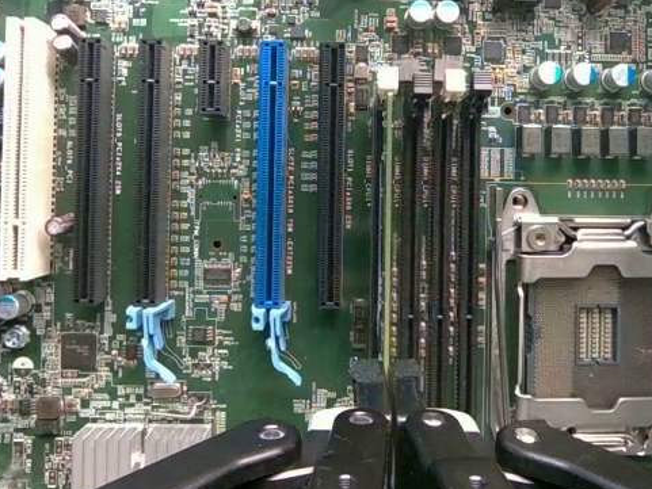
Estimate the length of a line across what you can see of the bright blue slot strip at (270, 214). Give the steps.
True span: about 9.1 cm
Edges: (268, 309), (274, 41)
Span in pixels = sqrt((274 - 268)^2 + (309 - 41)^2) = 268 px
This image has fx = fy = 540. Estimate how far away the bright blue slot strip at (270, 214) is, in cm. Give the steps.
Depth = focal length * true span / span in pixels = 540 * 9.1 / 268 = 18.3 cm
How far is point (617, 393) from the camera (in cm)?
18.9
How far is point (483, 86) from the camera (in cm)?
17.4
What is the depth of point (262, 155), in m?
0.182
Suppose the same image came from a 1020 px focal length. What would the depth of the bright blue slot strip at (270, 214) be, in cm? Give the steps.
Depth = focal length * true span / span in pixels = 1020 * 9.1 / 268 = 34.6 cm
